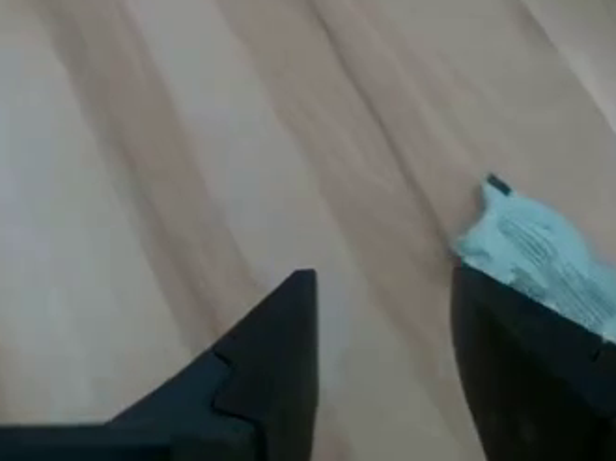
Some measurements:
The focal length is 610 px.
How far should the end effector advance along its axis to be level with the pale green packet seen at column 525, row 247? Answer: 2.3 in
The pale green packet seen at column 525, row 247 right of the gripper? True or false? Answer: True
